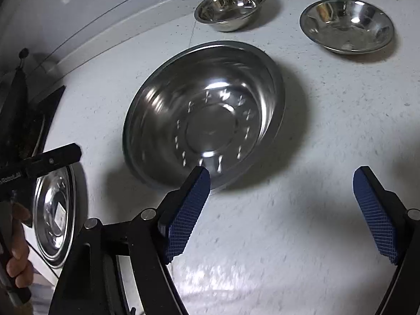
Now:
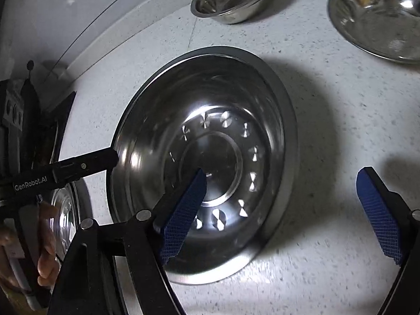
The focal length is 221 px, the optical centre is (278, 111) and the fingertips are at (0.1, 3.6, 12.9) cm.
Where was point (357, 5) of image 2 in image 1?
[320, 20]
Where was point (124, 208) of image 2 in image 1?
[137, 162]
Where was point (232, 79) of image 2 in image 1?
[234, 64]
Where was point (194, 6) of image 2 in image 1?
[197, 13]
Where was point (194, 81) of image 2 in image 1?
[201, 66]
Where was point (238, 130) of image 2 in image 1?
[234, 101]
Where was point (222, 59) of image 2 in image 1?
[228, 49]
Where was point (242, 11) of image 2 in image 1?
[236, 22]
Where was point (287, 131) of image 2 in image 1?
[278, 97]
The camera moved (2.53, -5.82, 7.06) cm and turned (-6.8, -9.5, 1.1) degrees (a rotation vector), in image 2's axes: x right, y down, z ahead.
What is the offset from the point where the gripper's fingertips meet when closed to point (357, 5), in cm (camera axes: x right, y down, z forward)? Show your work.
Match in image 1: (320, 20)
Lens distortion: too large to triangulate
Depth ~ 18.2 cm
Right of the camera ~ 7.4 cm
Down from the camera ~ -10.1 cm
From the fingertips = (right, down, depth) - fingertips = (7.4, -10.1, 18.2) - (0.1, 3.6, 12.9) = (7.3, -13.7, 5.3) cm
Is that point where the fingertips would close? no
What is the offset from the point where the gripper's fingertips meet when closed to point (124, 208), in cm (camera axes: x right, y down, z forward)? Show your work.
Match in image 1: (137, 162)
Lens distortion: too large to triangulate
Depth ~ 14.6 cm
Right of the camera ~ -13.6 cm
Down from the camera ~ 8.5 cm
From the fingertips = (right, down, depth) - fingertips = (-13.6, 8.5, 14.6) - (0.1, 3.6, 12.9) = (-13.7, 4.9, 1.7) cm
Is that point where the fingertips would close? no
